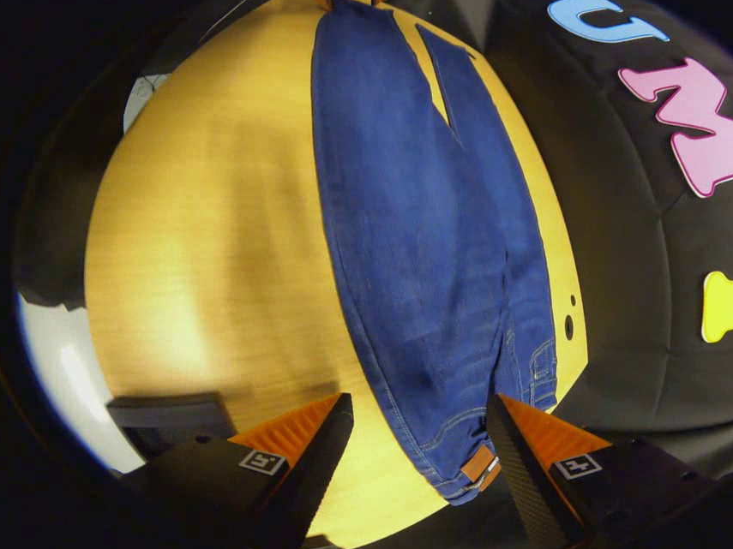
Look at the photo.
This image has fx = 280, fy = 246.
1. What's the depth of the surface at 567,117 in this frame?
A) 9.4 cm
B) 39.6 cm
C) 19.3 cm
B) 39.6 cm
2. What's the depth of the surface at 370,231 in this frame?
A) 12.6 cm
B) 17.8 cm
B) 17.8 cm
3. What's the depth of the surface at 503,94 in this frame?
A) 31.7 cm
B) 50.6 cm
B) 50.6 cm
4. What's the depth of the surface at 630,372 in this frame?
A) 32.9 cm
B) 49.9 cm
A) 32.9 cm
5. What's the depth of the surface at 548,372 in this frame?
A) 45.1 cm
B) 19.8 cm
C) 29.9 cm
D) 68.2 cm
C) 29.9 cm
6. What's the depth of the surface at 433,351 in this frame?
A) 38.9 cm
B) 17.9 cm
B) 17.9 cm
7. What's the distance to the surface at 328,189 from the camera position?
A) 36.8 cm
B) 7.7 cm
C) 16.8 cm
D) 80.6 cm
C) 16.8 cm
